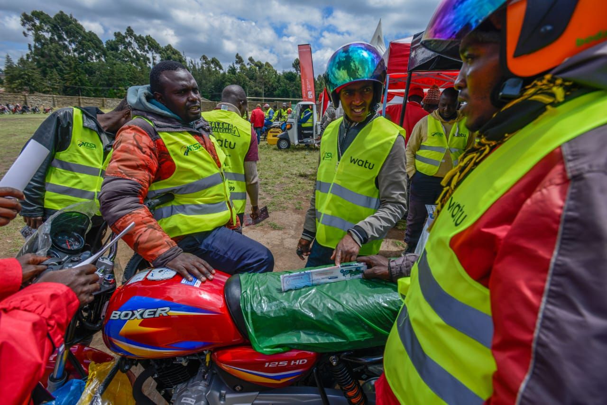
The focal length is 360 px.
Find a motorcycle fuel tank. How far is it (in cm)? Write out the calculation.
Location: (169, 316)
Edges: (104, 320), (228, 313)
Apparent size = sqrt((228 - 104)^2 + (320 - 313)^2) = 124 px
True size: about 42.4 cm
Depth = focal length * true size / apparent size = 360 * 42.4 / 124 = 123.1 cm
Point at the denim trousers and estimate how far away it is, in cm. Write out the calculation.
Location: (229, 251)
Edges: (181, 240), (273, 262)
Apparent size = sqrt((273 - 181)^2 + (262 - 240)^2) = 95 px
True size: about 42.1 cm
Depth = focal length * true size / apparent size = 360 * 42.1 / 95 = 159.5 cm
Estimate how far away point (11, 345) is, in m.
0.829
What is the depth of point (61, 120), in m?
2.000
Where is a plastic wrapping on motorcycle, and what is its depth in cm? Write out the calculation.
Location: (317, 314)
Edges: (243, 313), (396, 314)
Apparent size = sqrt((396 - 243)^2 + (314 - 313)^2) = 153 px
True size: about 52.0 cm
Depth = focal length * true size / apparent size = 360 * 52.0 / 153 = 122.4 cm
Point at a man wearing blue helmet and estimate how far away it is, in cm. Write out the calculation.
Location: (355, 164)
Edges: (346, 261), (368, 44)
Apparent size = sqrt((368 - 346)^2 + (261 - 44)^2) = 218 px
True size: about 101.3 cm
Depth = focal length * true size / apparent size = 360 * 101.3 / 218 = 167.3 cm
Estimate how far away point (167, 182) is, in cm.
154.2
